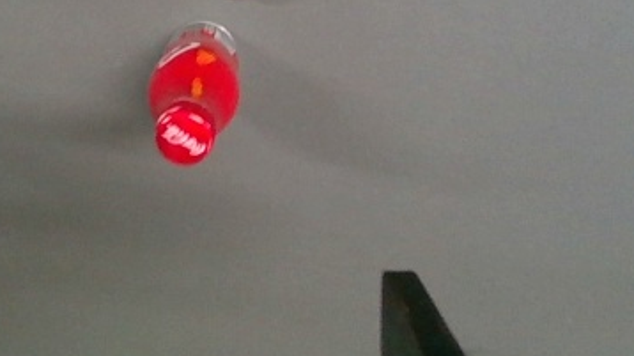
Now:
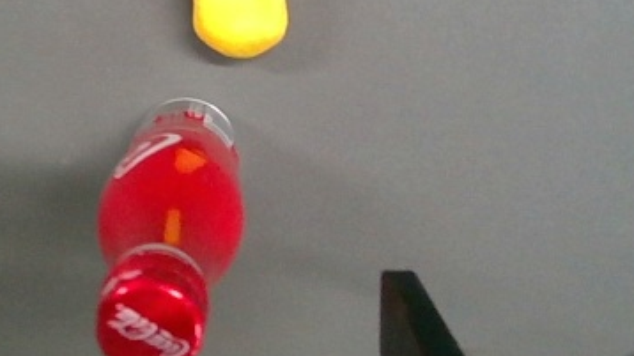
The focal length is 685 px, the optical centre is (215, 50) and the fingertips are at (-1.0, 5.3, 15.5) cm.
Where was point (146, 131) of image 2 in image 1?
[175, 42]
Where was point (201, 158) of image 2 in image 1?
[213, 56]
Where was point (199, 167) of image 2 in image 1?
[212, 61]
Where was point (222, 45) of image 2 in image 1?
out of view
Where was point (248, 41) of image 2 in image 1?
out of view
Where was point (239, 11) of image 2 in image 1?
out of view
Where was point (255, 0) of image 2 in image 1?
out of view
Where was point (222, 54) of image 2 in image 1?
out of view
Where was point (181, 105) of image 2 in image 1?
[199, 25]
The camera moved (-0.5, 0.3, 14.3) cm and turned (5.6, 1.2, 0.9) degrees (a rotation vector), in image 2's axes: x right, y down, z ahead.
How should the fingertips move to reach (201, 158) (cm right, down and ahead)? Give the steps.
Same point in image 1: (213, 56)
Lens distortion: small
Corrected for the turn = (213, 56) rotated by (-5.6, -1.2, -0.9) degrees = (199, 123)
Shift in y = 123 − 158 = -35 px
Pixels from centre = 123 − 50 = 73 px
Depth = (focal length × move down − pixels from centre × move ahead) / shift = (685 × 0.3 − 73 × 14.3) / (-35) = (205.5 − 1043.9) / (-35) = -838.4 / (-35) = 24.0 cm
Right of the camera = (x − centre x) × depth / focal length = (201 − 215) × 24.0 / 685 = -0.5 cm
Down from the camera = (y − centre y) × depth / focal length = (158 − 50) × 24.0 / 685 = 3.8 cm
Offset = (right, down, depth) − fingertips = (-0.5, 3.8, 24.0) − (-1.0, 5.3, 15.5) = (0.5, -1.5, 8.5) cm
If I closed now, would that point be between the fingertips? no
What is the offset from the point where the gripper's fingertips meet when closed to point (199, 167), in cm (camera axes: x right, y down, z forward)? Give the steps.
Same point in image 1: (212, 61)
Lens distortion: small
Corrected for the turn = (212, 61) rotated by (-5.6, -1.2, -0.9) degrees = (198, 128)
Shift in y = 128 − 167 = -39 px
Pixels from centre = 128 − 50 = 78 px
Depth = (focal length × move down − pixels from centre × move ahead) / shift = (685 × 0.3 − 78 × 14.3) / (-39) = (205.5 − 1115.4) / (-39) = -909.9 / (-39) = 23.3 cm
Right of the camera = (x − centre x) × depth / focal length = (199 − 215) × 23.3 / 685 = -0.5 cm
Down from the camera = (y − centre y) × depth / focal length = (167 − 50) × 23.3 / 685 = 4.0 cm
Offset = (right, down, depth) − fingertips = (-0.5, 4.0, 23.3) − (-1.0, 5.3, 15.5) = (0.5, -1.3, 7.8) cm
If I closed now, would that point be between the fingertips? no
